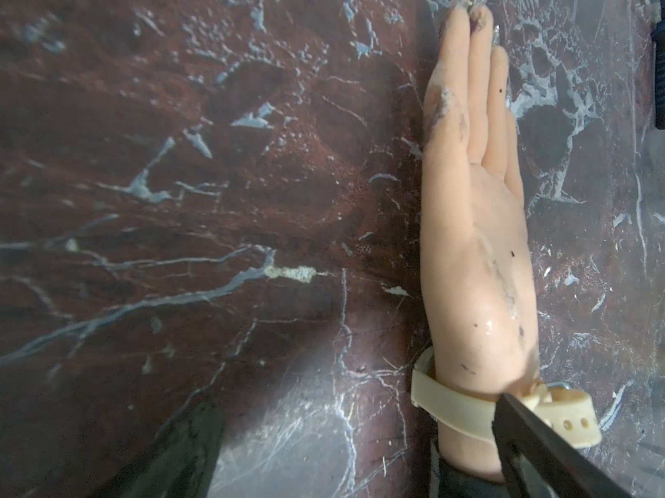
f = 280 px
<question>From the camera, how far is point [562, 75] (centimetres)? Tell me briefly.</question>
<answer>Maybe 20.4 cm.</answer>
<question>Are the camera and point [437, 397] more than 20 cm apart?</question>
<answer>No.</answer>
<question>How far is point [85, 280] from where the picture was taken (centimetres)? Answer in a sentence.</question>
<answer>That's 8.7 cm.</answer>
